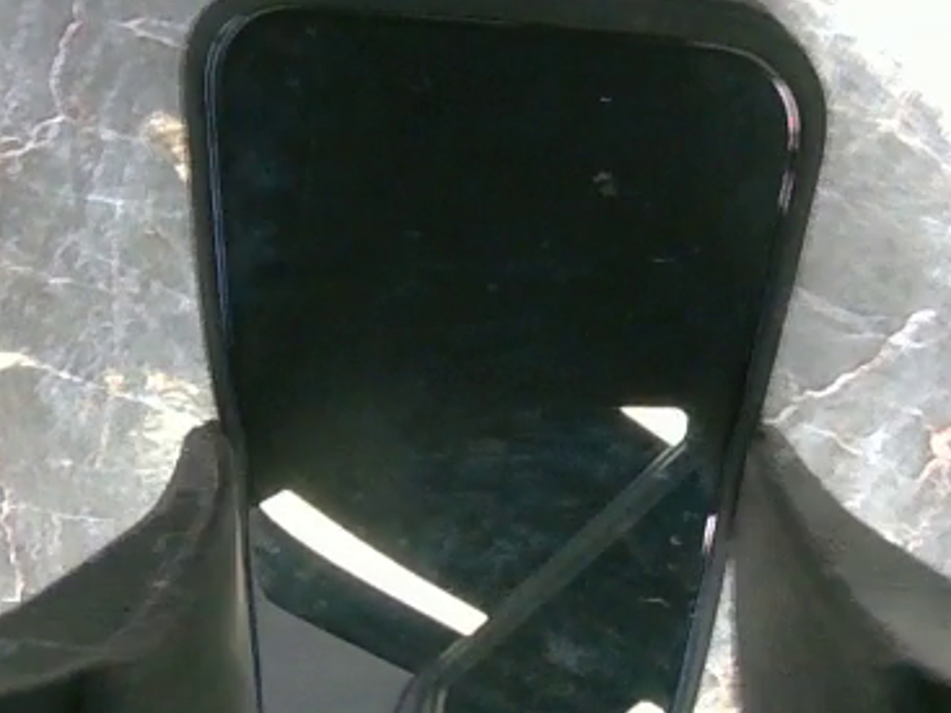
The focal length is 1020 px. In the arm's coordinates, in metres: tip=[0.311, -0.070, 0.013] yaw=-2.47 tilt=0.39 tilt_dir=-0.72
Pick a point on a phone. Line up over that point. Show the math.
Phone: at (501, 211)
Spot straight below the gripper: (521, 447)
Error right in the picture ≈ -0.002 m
Error up in the picture ≈ 0.038 m
Picture right, in the arm's axes = (cos(yaw), sin(yaw)) = (cos(-2.47), sin(-2.47)) = (-0.783, -0.622)
Picture up, in the arm's axes = (-sin(yaw), cos(yaw)) = (0.622, -0.783)
Move = error right * picture right + error up * picture up = -0.002 * (-0.783, -0.622) + 0.038 * (0.622, -0.783) = (0.025, -0.029) m
Target = tip + move = (0.311, -0.070) + (0.025, -0.029) = (0.336, -0.099) m
Length of the move = sqrt(0.025^2 + (-0.029)^2) = 0.038 m
Already lined up (within 0.02 m)? 0.038 >= 0.02, so no
